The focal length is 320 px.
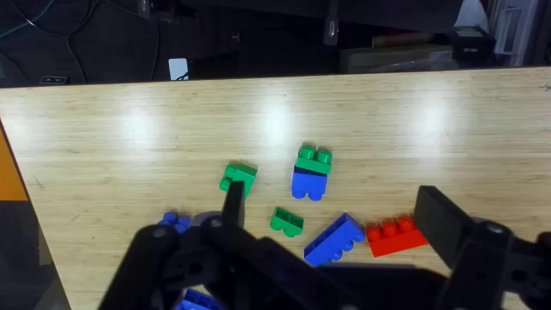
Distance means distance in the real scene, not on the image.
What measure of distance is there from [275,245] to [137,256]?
42 millimetres

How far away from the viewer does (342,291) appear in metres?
0.075

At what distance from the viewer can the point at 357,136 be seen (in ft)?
1.898

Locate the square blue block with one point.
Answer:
[174,221]

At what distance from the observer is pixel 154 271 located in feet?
0.293

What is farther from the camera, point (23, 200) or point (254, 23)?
point (23, 200)

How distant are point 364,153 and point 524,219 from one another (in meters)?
0.343

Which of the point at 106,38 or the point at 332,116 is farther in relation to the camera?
the point at 106,38

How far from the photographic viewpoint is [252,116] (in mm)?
584

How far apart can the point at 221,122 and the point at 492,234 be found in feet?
1.720

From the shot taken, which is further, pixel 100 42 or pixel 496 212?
pixel 100 42

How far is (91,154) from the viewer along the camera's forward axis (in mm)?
651

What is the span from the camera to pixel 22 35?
1537 mm

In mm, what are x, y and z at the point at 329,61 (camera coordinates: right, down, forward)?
(246, -432, 1431)

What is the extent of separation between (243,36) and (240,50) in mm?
63

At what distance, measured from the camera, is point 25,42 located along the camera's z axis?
1.548 m

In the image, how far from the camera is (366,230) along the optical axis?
640mm

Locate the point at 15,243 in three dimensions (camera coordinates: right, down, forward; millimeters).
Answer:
(-1538, 518, 1874)
